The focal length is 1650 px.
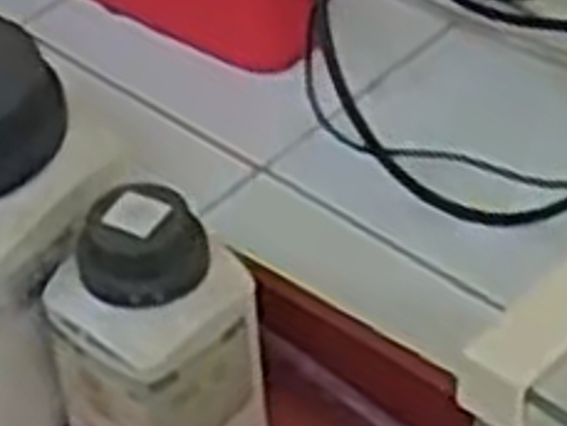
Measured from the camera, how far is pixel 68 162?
0.688 m

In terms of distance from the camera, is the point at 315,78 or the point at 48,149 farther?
the point at 315,78

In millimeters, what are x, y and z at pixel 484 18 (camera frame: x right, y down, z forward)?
(118, -115, 971)

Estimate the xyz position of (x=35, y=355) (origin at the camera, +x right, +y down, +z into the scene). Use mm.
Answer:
(-105, 61, 700)

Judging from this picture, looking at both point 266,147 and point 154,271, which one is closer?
point 154,271

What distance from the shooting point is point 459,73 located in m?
0.953

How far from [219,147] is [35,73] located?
22.4cm

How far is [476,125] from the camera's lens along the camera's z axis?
3.065 feet

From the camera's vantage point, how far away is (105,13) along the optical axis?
0.995m

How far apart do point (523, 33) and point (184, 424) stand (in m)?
0.395

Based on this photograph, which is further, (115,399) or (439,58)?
(439,58)

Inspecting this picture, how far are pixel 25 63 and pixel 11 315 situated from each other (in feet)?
0.345

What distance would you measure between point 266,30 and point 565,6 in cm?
17.9

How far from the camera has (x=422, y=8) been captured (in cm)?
96.8

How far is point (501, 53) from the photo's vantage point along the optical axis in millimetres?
966

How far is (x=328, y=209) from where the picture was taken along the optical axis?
89.7cm

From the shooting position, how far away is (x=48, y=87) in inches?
26.72

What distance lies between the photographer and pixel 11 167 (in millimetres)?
663

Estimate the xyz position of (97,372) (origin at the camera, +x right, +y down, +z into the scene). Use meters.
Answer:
(-0.075, 0.065, 0.667)

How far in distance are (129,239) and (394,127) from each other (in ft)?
1.021
